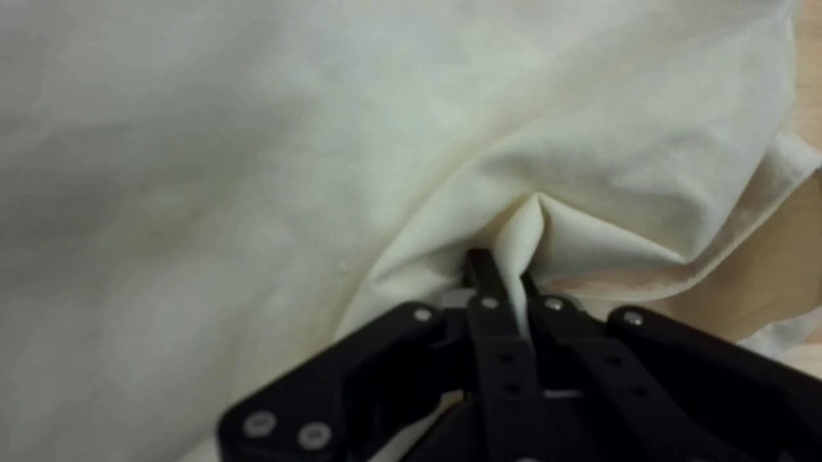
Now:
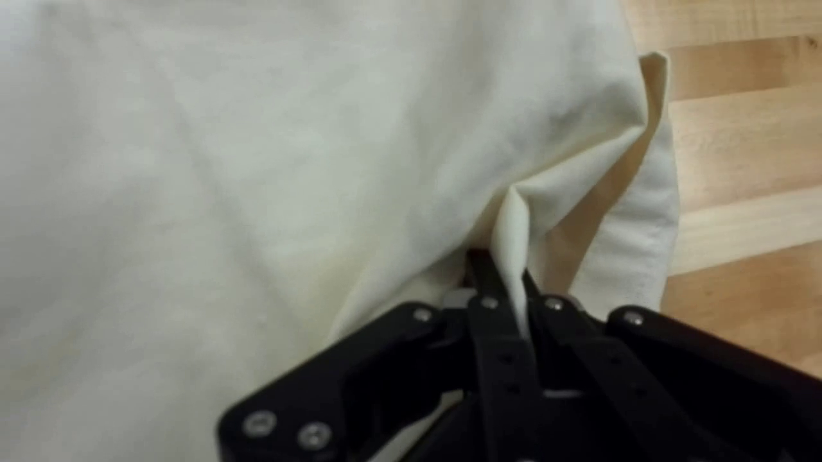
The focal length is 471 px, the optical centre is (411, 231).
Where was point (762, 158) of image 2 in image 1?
out of view
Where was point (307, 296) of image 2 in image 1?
hidden
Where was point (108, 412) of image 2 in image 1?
hidden
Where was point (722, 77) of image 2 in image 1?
out of view
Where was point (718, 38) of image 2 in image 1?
out of view
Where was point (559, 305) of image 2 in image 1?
on the gripper
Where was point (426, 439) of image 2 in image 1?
on the gripper
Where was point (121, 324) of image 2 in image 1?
hidden
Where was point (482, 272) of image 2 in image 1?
on the gripper
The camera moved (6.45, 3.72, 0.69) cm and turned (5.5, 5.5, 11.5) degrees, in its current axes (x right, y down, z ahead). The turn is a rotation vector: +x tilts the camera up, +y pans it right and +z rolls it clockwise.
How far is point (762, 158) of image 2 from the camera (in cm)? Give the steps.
Match in image 1: out of view, so can't triangulate
Depth ≈ 22.8 cm
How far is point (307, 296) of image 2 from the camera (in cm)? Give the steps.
Match in image 1: hidden, so can't triangulate
Depth ≈ 16.7 cm
